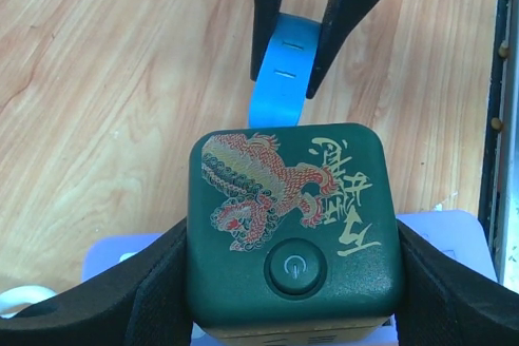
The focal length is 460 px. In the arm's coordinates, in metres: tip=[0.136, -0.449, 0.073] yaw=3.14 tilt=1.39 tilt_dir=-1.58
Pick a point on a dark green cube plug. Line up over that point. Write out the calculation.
Dark green cube plug: pixel (294, 258)
Where the gripper would land: (299, 224)
Error right in the image ≈ -0.001 m
Error up in the image ≈ -0.022 m
Image right, in the arm's axes = (cos(yaw), sin(yaw)) = (cos(3.14), sin(3.14)) = (-1.000, 0.002)
Image up, in the arm's axes = (-sin(yaw), cos(yaw)) = (-0.002, -1.000)
Move = error right × image right + error up × image up = -0.001 × (-1.000, 0.002) + (-0.022) × (-0.002, -1.000) = (0.001, 0.022) m
Goal = tip + move = (0.136, -0.449) + (0.001, 0.022) = (0.137, -0.427) m
Length of the move = √(0.001² + 0.022²) = 0.022 m
Already lined up (within 0.02 m)? 0.022 ≥ 0.02, so no
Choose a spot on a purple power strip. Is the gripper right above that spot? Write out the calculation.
Purple power strip: pixel (449, 229)
Where the gripper would land: (299, 224)
Error right in the image ≈ 0.060 m
Error up in the image ≈ 0.012 m
Image right, in the arm's axes = (cos(yaw), sin(yaw)) = (cos(3.14), sin(3.14)) = (-1.000, 0.002)
Image up, in the arm's axes = (-sin(yaw), cos(yaw)) = (-0.002, -1.000)
Move = error right × image right + error up × image up = 0.060 × (-1.000, 0.002) + 0.012 × (-0.002, -1.000) = (-0.060, -0.012) m
Goal = tip + move = (0.136, -0.449) + (-0.060, -0.012) = (0.076, -0.461) m
Length of the move = √((-0.060)² + (-0.012)²) = 0.061 m
Lined up (within 0.02 m)? 0.061 ≥ 0.02, so no
